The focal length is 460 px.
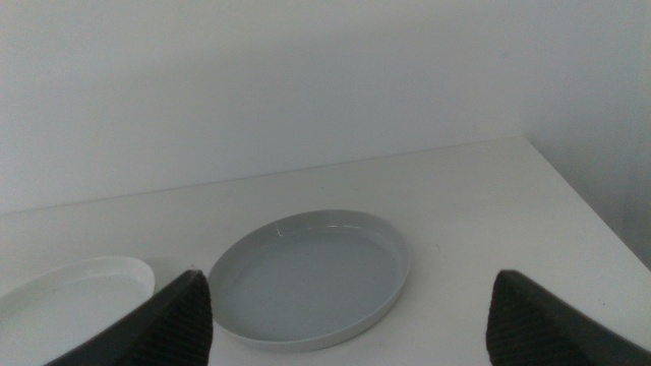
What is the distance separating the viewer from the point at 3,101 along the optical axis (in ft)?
2.058

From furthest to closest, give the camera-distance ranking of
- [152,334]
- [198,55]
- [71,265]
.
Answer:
1. [198,55]
2. [71,265]
3. [152,334]

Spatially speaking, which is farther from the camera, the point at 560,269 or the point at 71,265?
the point at 71,265

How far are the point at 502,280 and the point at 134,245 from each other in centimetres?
50.3

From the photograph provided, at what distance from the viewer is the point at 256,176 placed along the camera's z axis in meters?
0.656

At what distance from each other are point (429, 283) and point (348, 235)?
106mm

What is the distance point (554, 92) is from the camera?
59.5cm

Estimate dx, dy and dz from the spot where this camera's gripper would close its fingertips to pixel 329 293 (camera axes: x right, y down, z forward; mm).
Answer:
(-4, 65, 279)

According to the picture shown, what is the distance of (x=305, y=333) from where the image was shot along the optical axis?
0.359m

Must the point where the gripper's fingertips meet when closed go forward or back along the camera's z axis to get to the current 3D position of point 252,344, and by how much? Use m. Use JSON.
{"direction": "forward", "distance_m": 0.228}

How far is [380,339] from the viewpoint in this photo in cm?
34.6

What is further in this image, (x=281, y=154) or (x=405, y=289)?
(x=281, y=154)

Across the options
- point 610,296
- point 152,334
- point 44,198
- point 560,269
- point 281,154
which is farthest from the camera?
point 44,198

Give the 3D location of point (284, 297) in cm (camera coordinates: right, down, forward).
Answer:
(-3.6, 10.1, 40.1)

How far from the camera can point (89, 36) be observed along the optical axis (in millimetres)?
583

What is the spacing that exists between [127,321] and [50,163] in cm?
68.3

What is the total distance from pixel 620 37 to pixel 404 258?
406mm

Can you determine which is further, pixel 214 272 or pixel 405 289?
pixel 214 272

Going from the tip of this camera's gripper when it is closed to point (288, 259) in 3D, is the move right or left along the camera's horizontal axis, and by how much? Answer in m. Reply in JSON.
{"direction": "left", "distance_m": 0.043}

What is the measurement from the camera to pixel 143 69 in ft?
1.971

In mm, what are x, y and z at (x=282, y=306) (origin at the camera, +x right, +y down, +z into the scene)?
(-37, 106, 391)

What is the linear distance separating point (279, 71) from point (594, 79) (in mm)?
400

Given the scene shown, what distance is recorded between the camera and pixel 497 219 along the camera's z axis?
0.462 metres

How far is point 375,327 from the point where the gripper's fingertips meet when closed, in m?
0.254

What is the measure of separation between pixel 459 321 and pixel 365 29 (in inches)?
14.54

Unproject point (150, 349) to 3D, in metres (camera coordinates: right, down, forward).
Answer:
(-0.032, 0.030, 0.083)

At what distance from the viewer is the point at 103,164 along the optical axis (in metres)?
0.665
